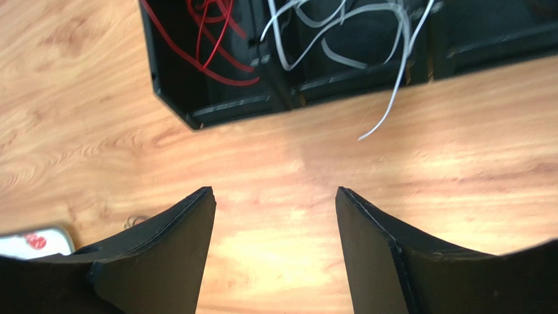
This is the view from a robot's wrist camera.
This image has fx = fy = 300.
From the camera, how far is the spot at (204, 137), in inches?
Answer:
Maybe 14.5 inches.
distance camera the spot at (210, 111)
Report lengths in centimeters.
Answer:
Roughly 30.6 centimeters.
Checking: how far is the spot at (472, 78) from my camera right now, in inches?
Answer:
Around 9.7 inches.
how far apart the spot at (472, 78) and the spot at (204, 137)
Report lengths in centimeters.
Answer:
Just about 28.3 centimeters.
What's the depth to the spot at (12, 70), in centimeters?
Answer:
The camera is 53.0 centimeters from the spot at (12, 70).
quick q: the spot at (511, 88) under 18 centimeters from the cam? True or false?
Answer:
false
